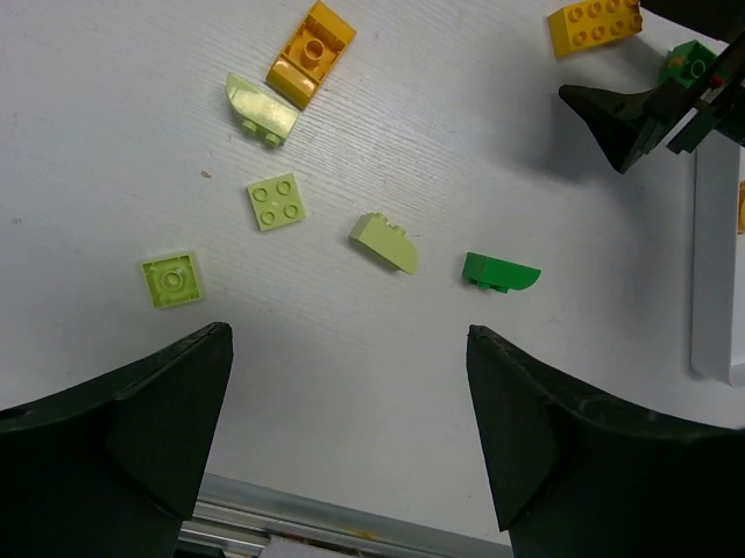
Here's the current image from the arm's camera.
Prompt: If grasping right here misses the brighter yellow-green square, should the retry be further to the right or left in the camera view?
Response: left

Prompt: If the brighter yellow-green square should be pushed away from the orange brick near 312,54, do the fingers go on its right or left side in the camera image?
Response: right

